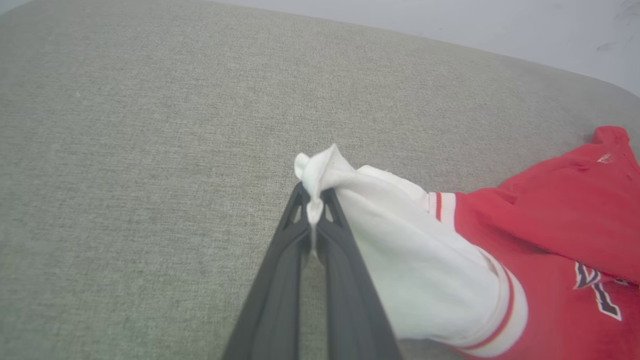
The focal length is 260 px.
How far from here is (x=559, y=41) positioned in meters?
0.571

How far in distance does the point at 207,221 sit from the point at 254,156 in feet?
0.182

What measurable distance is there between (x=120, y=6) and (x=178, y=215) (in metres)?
0.329

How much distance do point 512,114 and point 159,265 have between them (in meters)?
0.352

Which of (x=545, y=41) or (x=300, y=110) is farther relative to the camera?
(x=545, y=41)

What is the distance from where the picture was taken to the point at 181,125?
0.632 ft

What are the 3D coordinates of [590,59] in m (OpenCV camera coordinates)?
(0.692, -0.308, 0.604)

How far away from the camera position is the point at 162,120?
192 mm

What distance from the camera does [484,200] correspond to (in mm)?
187

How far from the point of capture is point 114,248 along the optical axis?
140mm

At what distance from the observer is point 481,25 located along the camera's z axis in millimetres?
545

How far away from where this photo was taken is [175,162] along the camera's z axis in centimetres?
17.4

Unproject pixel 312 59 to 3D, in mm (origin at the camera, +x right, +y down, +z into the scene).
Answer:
(-9, -133, 280)

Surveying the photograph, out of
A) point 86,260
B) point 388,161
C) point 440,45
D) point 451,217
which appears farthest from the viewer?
point 440,45

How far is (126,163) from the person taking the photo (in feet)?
0.550

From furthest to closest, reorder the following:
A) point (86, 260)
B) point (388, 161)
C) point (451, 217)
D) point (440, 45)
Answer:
point (440, 45) → point (388, 161) → point (451, 217) → point (86, 260)

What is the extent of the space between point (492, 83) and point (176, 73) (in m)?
0.361

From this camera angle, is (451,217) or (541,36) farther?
(541,36)

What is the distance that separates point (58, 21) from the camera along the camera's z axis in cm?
26.5

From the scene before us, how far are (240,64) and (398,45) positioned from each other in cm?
21.7

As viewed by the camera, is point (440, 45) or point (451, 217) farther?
point (440, 45)

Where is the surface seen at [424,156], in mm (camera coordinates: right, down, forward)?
(88, -20, 217)

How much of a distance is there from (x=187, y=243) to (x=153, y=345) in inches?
1.97
